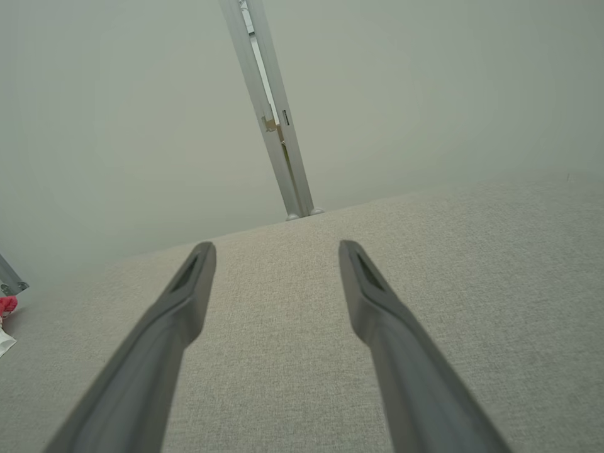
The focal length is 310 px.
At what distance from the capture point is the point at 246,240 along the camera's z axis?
0.492 m

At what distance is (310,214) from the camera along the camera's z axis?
2.731 ft

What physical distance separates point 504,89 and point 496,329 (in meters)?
0.616

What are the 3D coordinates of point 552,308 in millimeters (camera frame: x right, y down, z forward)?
(198, 65, 264)

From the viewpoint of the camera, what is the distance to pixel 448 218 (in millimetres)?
412

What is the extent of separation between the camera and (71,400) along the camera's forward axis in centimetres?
28.7

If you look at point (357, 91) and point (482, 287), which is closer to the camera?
point (482, 287)

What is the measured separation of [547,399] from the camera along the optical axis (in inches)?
8.27

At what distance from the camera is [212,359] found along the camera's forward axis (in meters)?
0.293

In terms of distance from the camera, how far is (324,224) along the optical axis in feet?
1.566

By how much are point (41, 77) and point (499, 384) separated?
99.0 centimetres

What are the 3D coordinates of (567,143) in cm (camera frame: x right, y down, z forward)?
(58.0, -18.1, 72.7)

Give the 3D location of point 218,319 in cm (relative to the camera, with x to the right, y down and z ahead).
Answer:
(-9.2, 10.3, 33.7)

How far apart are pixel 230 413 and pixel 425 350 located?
229mm

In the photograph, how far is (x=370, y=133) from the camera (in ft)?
2.389

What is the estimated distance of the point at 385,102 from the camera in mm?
696

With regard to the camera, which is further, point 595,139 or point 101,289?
point 595,139

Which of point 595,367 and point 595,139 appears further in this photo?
point 595,139

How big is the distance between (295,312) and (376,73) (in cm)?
56.2

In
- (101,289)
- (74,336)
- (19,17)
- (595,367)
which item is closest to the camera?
(595,367)

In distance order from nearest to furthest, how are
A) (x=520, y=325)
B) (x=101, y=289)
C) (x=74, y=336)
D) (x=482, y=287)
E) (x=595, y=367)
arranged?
(x=595, y=367)
(x=520, y=325)
(x=482, y=287)
(x=74, y=336)
(x=101, y=289)

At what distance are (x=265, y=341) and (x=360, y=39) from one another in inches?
24.30

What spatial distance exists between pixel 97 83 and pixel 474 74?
83.0 cm
